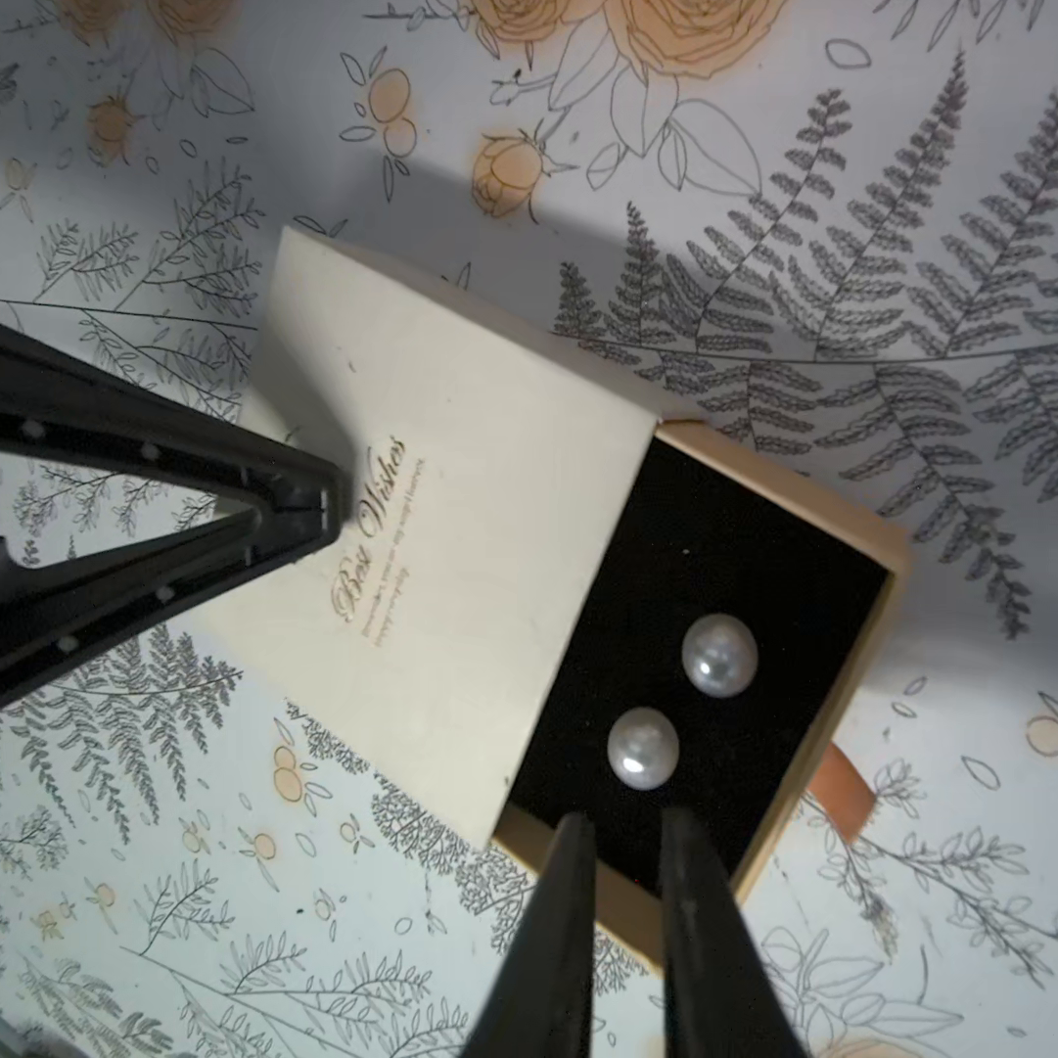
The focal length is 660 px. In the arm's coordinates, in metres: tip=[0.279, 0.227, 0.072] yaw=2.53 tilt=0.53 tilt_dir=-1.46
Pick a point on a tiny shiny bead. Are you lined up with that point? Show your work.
Tiny shiny bead: pixel (641, 746)
Spot straight below the gripper: (681, 759)
Gap right in the picture ≈ -0.007 m
Gap up in the picture ≈ 0.003 m
Picture right, in the arm's axes = (cos(yaw), sin(yaw)) = (cos(2.53), sin(2.53)) = (-0.819, 0.574)
Picture up, in the arm's axes = (-sin(yaw), cos(yaw)) = (-0.574, -0.819)
Move = gap right × picture right + gap up × picture up = -0.007 × (-0.819, 0.574) + 0.003 × (-0.574, -0.819) = (0.004, -0.006) m
Goal = tip + move = (0.279, 0.227) + (0.004, -0.006) = (0.283, 0.221) m
Distance to move = √(0.004² + (-0.006)²) = 0.007 m
Lined up (within 0.02 m)? 0.007 < 0.02, so yes
